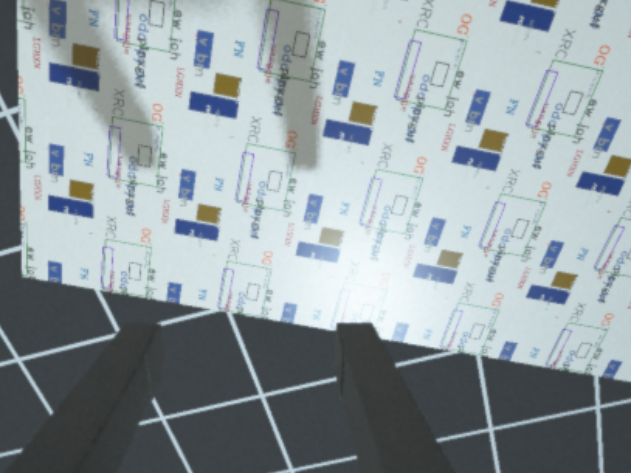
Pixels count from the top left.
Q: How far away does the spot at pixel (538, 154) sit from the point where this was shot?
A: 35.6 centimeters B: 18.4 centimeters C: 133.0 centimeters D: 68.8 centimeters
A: B
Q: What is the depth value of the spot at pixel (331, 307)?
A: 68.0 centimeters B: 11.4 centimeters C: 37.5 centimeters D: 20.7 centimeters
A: D
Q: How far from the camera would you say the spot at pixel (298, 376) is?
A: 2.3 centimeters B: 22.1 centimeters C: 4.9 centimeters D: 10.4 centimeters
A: B
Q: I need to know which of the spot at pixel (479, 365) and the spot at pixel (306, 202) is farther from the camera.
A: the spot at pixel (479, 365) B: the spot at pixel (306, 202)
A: A
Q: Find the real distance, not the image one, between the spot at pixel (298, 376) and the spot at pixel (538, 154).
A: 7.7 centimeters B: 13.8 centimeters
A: B
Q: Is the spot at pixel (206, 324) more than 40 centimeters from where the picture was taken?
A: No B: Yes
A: A
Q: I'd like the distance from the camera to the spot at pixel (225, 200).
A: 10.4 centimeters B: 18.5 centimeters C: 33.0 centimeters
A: B
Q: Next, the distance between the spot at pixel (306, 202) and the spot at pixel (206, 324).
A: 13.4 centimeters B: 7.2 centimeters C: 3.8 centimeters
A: B
